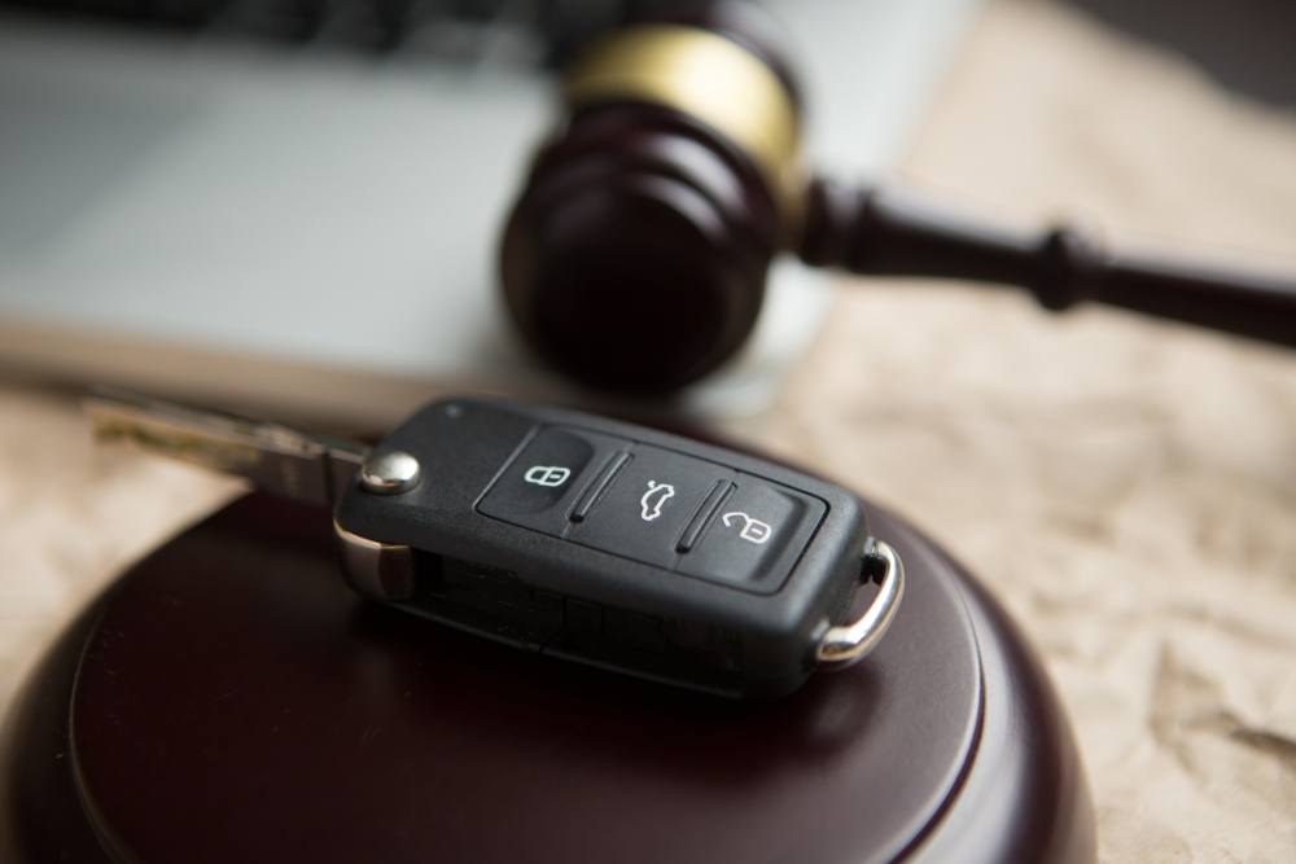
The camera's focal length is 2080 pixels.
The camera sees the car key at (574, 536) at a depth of 27.6 centimeters.
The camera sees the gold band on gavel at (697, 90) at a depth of 37.7 centimeters.
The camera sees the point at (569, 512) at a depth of 28.0 centimeters.
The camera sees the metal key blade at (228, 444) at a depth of 31.0 centimeters.
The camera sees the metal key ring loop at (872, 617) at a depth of 27.2 centimeters.
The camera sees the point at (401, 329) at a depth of 41.1 centimeters.
